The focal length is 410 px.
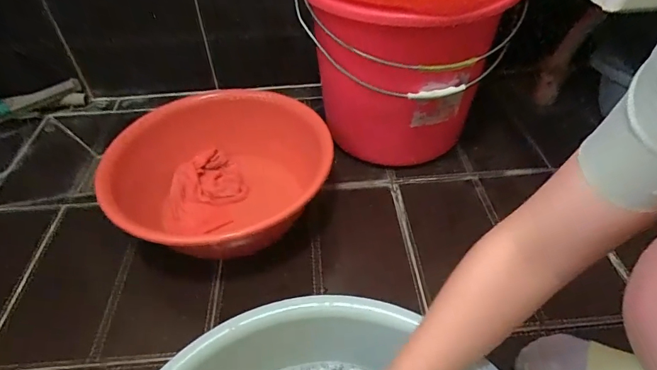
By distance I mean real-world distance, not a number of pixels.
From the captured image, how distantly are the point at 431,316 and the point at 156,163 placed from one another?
0.599 metres

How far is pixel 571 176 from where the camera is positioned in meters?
0.295

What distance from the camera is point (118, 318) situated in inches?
24.24

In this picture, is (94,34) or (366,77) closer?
(366,77)

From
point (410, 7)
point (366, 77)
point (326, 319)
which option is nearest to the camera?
point (326, 319)

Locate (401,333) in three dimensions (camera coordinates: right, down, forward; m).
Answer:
(0.075, 0.154, 0.423)

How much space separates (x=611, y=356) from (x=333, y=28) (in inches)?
21.35

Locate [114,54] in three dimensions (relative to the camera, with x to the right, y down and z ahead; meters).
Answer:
(-0.486, -0.296, 0.930)

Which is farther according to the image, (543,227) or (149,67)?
(149,67)

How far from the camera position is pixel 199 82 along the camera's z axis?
1045 mm

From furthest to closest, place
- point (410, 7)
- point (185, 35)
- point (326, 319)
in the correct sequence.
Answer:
point (185, 35) → point (410, 7) → point (326, 319)

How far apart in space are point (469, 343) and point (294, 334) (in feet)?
0.596

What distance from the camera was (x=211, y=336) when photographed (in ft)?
1.347

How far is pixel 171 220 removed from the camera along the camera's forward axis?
2.135ft

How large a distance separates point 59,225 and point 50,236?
2.2 cm

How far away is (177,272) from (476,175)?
54.1 cm

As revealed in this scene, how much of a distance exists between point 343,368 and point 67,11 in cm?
86.4

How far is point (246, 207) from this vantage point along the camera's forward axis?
2.358 ft

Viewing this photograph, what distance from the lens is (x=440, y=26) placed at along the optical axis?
53.3 cm

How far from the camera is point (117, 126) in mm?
976

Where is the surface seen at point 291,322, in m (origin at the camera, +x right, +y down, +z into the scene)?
(-0.039, 0.144, 0.427)

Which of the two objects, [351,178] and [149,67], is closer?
[351,178]

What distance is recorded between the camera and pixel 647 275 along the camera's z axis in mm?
229
